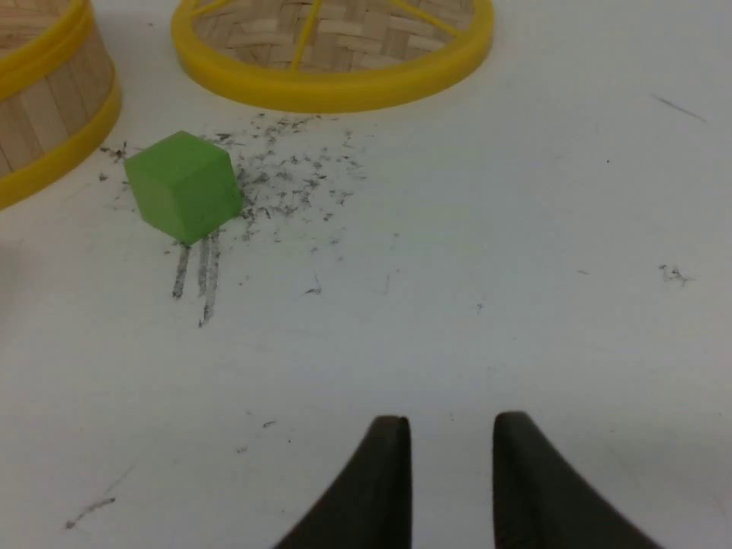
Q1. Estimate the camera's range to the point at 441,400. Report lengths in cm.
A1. 25.9 cm.

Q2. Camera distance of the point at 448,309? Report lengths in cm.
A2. 29.2 cm.

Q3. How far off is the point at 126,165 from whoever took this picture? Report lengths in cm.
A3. 32.5 cm.

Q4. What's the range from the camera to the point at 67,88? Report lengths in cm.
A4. 37.0 cm.

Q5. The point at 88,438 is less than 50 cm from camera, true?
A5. Yes.

